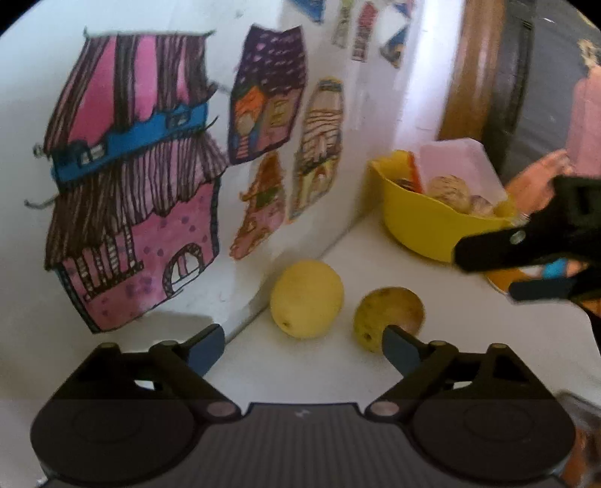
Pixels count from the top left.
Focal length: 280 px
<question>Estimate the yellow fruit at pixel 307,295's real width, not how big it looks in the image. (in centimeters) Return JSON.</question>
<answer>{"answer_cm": 5.0}</answer>
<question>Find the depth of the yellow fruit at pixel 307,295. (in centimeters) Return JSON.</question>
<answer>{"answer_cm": 19.3}</answer>
